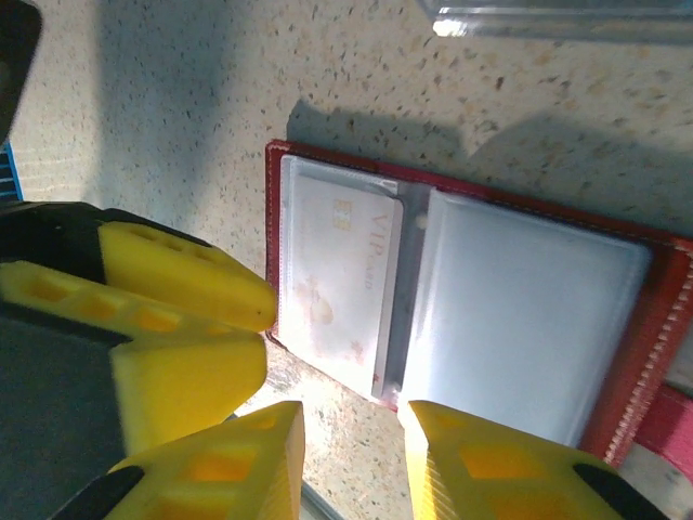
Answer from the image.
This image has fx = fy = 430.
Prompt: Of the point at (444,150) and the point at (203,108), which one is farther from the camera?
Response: The point at (203,108)

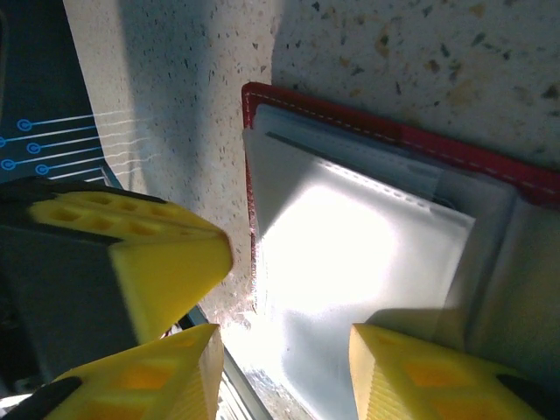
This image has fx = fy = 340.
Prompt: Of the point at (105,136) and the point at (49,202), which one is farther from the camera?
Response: The point at (105,136)

